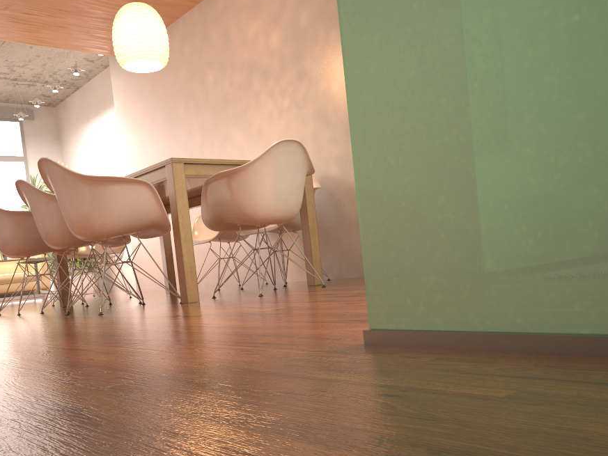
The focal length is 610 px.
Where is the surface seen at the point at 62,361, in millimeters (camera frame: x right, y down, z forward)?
(-545, 301, 1368)

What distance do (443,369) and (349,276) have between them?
4051mm

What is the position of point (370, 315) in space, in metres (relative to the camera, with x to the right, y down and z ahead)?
(0.12, 0.17, 1.15)

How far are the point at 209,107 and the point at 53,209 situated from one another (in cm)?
272

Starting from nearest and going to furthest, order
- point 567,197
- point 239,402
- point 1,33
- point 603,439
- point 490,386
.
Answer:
point 603,439, point 490,386, point 239,402, point 567,197, point 1,33

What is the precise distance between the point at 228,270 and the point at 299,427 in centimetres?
565

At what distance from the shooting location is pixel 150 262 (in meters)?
7.48

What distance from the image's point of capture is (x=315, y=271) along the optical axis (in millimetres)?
3740

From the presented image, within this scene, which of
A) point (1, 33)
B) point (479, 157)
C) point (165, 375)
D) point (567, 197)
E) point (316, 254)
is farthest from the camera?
point (1, 33)

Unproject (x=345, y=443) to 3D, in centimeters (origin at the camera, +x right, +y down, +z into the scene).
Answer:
(4, 20, 54)

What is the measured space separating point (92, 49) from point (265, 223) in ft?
15.2

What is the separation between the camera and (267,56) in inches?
218

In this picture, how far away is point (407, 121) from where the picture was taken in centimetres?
107

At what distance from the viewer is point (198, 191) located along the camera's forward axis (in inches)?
188

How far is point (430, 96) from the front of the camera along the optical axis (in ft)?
3.38

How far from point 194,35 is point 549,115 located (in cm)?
600

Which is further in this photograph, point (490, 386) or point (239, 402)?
point (239, 402)

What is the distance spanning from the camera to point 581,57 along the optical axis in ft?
2.75

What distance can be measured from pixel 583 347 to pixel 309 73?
14.9 feet

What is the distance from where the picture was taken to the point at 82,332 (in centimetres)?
215

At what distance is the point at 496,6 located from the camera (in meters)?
0.94

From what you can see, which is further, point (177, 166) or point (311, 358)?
point (177, 166)

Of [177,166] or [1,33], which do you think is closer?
[177,166]
